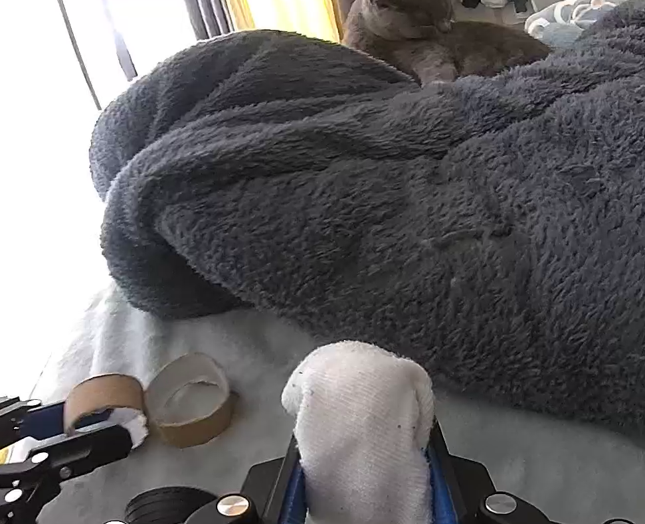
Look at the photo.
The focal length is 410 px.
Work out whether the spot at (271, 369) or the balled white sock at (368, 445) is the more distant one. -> the spot at (271, 369)
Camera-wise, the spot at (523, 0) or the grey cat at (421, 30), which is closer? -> the grey cat at (421, 30)
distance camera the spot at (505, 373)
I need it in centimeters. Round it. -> roughly 14 cm
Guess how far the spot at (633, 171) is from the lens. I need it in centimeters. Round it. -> roughly 13 cm
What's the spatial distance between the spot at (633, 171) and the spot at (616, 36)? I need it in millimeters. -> roughly 156 mm
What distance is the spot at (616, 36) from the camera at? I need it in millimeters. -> roughly 196 mm
